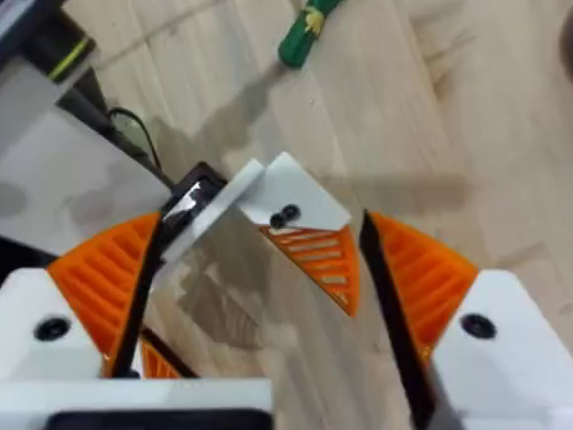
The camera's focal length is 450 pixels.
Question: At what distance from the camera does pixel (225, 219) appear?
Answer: 16.8 inches, roughly.

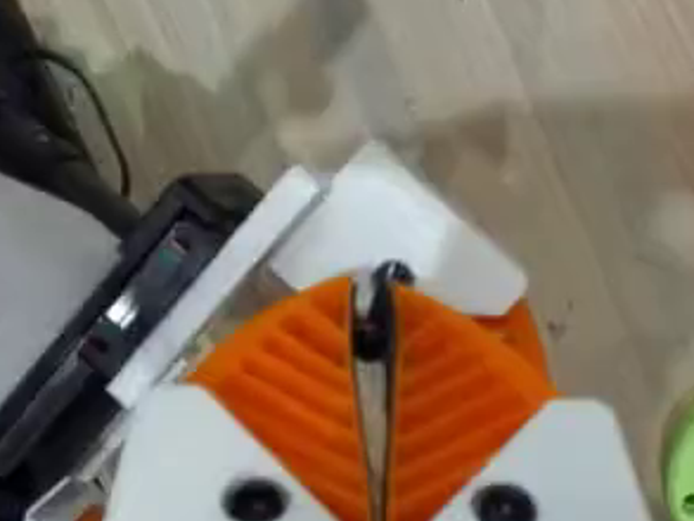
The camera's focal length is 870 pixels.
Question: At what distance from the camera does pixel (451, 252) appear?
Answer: 8.0 inches, roughly.

